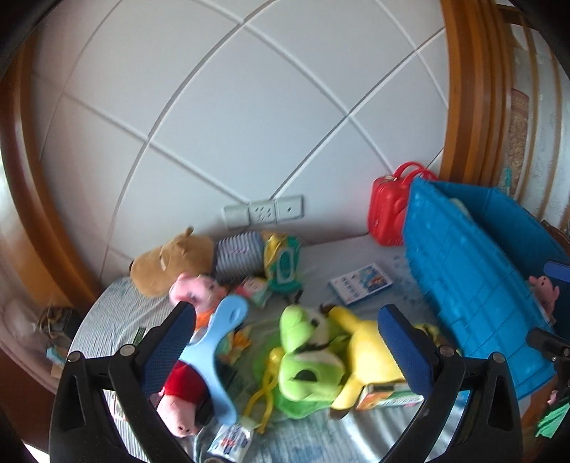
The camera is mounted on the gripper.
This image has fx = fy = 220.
(1) Compute the depth of the spot at (280,269) in camera coordinates. Give it in mm. Roughly is fine. Leave out the unit.
Solution: 568
(2) How far off is the green plush at (306,360) from whoever took this picture, in mm? Roughly is fine. Leave out the unit.
Solution: 326
(3) How far is the spot at (262,102) from me, looking through this camera, in mm? Roughly is fine. Leave out the unit.
Solution: 507
(4) Which has more distance from the camera: the spot at (293,97) or the spot at (125,280)?
Solution: spot at (125,280)
